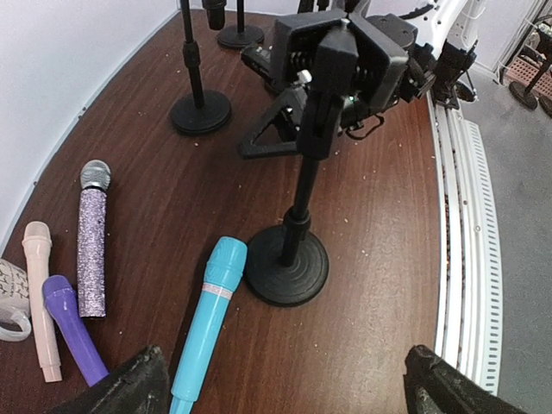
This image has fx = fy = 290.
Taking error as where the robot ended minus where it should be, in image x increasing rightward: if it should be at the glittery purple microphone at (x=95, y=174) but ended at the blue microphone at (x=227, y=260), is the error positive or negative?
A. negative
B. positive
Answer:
B. positive
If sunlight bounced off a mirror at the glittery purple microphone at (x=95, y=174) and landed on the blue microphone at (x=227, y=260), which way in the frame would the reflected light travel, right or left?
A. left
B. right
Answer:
B. right
